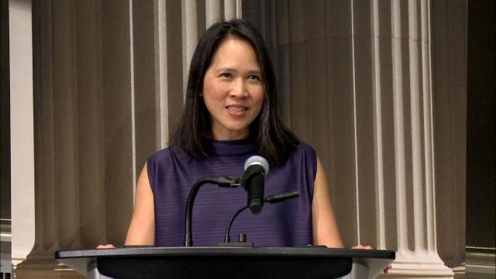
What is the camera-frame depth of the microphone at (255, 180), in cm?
505.6
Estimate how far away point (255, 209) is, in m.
5.100
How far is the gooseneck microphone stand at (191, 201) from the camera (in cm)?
512.2
